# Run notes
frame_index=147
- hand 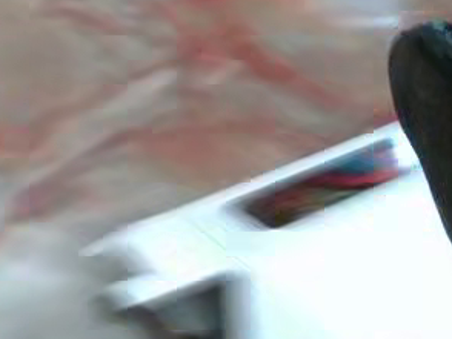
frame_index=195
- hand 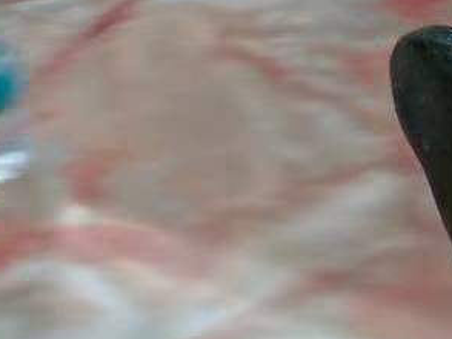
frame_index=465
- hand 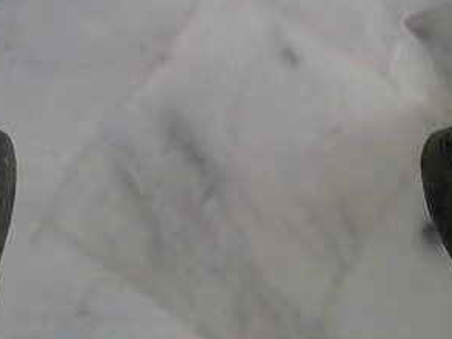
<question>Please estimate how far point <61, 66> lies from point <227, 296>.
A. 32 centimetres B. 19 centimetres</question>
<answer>A</answer>
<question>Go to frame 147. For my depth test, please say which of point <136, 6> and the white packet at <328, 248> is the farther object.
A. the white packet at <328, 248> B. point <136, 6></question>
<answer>B</answer>
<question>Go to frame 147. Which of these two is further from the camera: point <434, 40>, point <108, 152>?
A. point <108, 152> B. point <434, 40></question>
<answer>A</answer>
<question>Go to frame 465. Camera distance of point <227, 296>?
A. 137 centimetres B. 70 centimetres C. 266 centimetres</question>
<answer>B</answer>
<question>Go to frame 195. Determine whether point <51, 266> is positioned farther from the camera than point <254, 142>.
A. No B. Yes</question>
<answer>A</answer>
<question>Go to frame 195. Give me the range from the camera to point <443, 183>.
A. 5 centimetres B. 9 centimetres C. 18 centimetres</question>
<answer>B</answer>
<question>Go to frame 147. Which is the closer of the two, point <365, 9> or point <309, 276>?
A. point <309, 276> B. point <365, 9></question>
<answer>A</answer>
